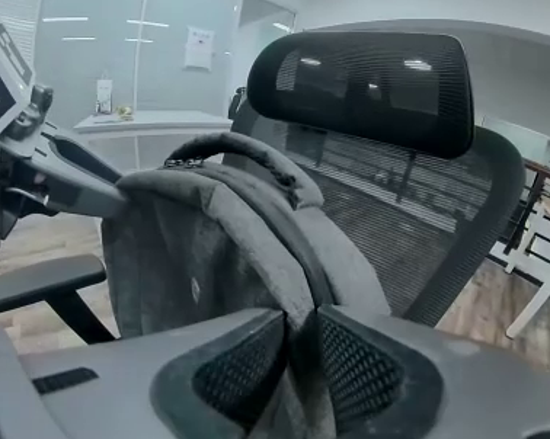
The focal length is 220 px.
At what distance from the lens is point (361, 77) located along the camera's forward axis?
252 mm

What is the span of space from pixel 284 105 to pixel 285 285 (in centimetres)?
32.8

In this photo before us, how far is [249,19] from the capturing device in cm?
229.6

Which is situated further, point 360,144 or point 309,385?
point 360,144

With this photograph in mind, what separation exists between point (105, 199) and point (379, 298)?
222mm

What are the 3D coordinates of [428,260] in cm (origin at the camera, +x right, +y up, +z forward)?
(19.7, -5.7, 24.3)

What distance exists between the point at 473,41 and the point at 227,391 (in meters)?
4.66

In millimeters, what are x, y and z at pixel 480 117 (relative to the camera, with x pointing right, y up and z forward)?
(4349, 2166, 3179)

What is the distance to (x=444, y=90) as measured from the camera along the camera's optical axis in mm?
177

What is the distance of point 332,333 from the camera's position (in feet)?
0.30

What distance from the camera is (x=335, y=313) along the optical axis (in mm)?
95

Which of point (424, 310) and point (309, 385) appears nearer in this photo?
point (309, 385)

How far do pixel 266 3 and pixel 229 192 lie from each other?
3418 mm

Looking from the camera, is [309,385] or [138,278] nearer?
[309,385]

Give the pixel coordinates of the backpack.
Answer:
(185,246)

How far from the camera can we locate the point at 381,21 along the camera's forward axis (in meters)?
1.70

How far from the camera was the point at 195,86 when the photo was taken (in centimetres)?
228.0

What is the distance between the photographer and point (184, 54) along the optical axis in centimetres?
200.8
